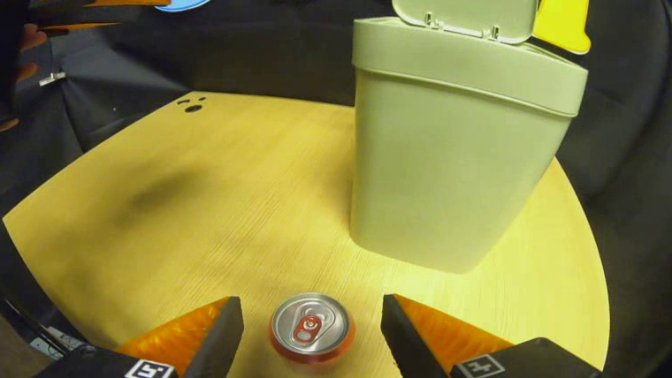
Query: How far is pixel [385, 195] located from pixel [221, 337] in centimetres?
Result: 20.6
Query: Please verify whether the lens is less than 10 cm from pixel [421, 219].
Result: Nope
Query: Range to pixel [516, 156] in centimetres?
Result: 18.5
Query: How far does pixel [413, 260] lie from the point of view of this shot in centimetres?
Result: 31.5
